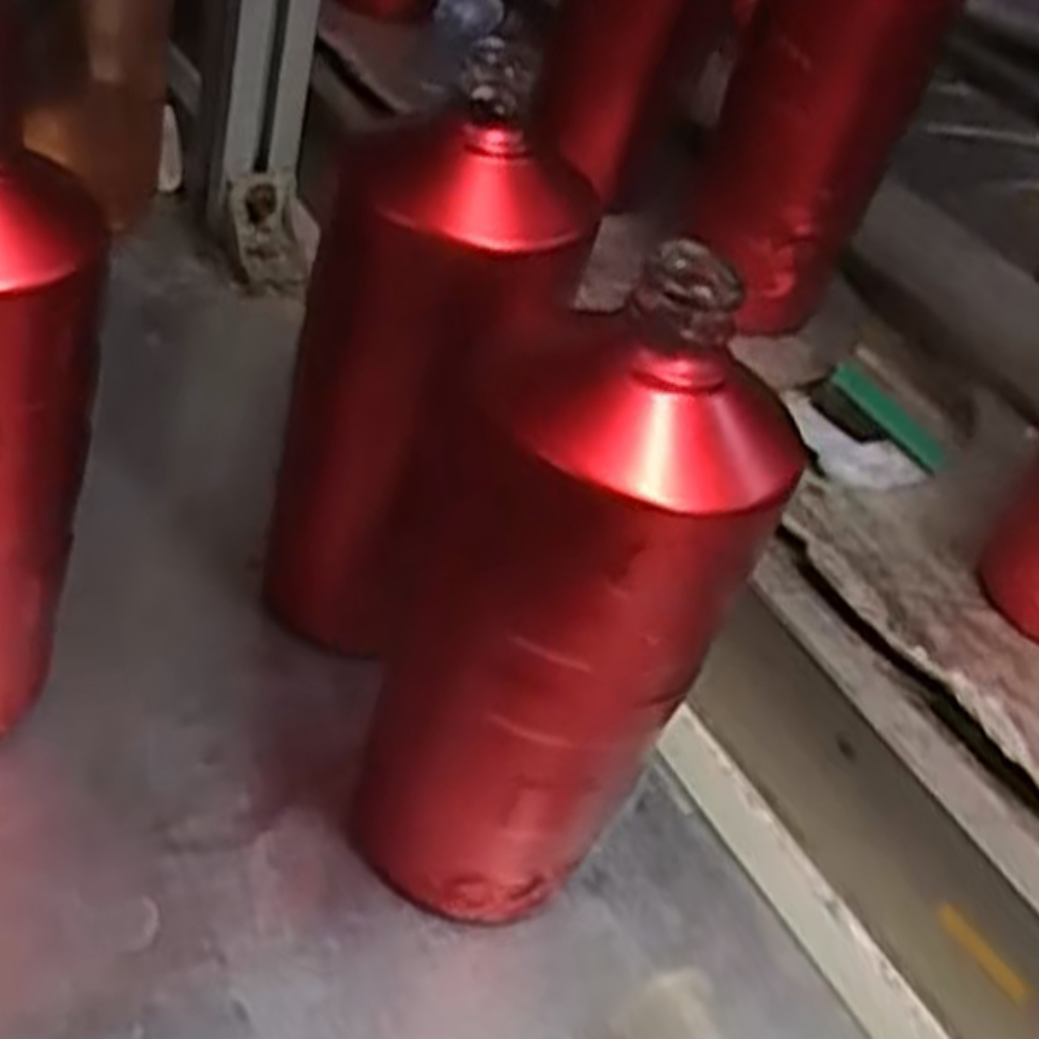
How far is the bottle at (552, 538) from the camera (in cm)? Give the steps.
Opposite edges: (732, 268), (404, 898)
Physical size ≈ 19.7 cm
Size in the image = √((732 − 404)² + (898 − 268)²) = 710 px
Focal length ≈ 1390 px
Distance from the camera = focal length × physical size ÷ size in the image = 1390 × 19.7 ÷ 710 = 38.6 cm
